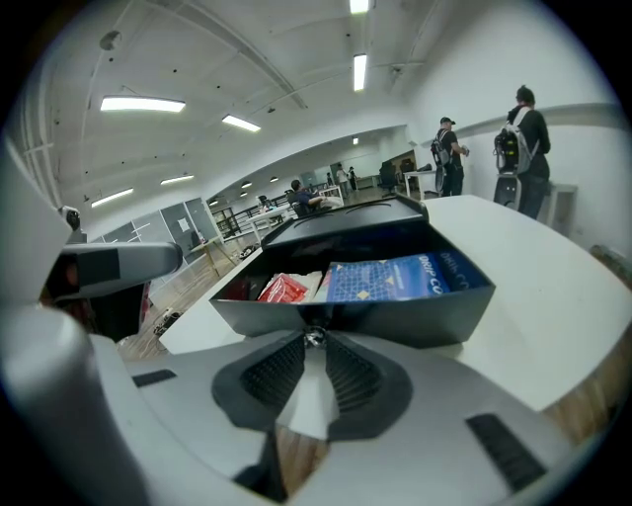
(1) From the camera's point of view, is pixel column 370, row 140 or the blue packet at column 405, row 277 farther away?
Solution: pixel column 370, row 140
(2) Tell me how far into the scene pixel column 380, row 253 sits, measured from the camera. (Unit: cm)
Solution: 18.7 centimeters
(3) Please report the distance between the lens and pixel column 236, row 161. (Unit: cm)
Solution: 390.0 centimeters
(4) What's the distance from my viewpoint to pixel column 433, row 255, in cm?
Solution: 14.0 centimeters
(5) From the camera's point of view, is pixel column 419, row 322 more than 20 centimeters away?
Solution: no
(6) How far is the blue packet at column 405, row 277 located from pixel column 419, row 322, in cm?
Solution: 4.8 centimeters
